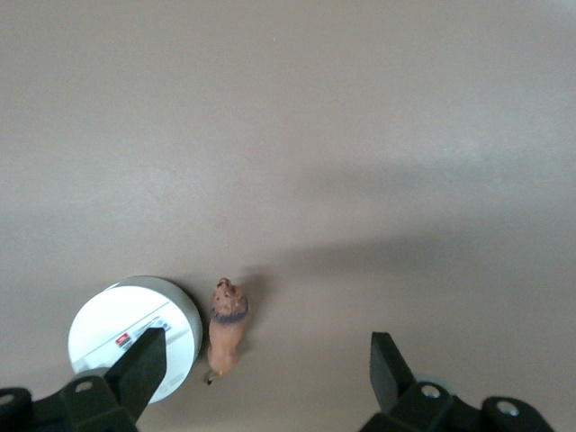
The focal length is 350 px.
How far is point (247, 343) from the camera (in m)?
0.364
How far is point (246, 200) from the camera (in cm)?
35.1
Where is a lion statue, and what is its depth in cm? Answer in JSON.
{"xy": [227, 334], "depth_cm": 30.0}
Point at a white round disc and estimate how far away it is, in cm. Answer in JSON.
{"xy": [108, 322], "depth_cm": 32.0}
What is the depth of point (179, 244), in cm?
35.2
